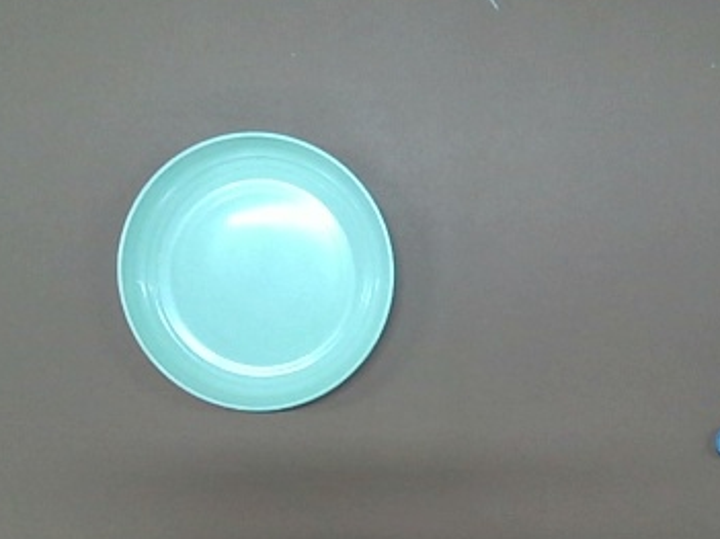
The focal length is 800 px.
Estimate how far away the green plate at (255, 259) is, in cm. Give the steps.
Real span ≈ 19.8 cm
Edges: (255, 134), (255, 410)
Span in the image = 410 − 134 = 276 px
Depth = focal length × real span / span in the image = 800 × 19.8 / 276 = 57.4 cm
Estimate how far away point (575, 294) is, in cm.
59.1
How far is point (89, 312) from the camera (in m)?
0.594
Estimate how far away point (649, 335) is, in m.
0.594
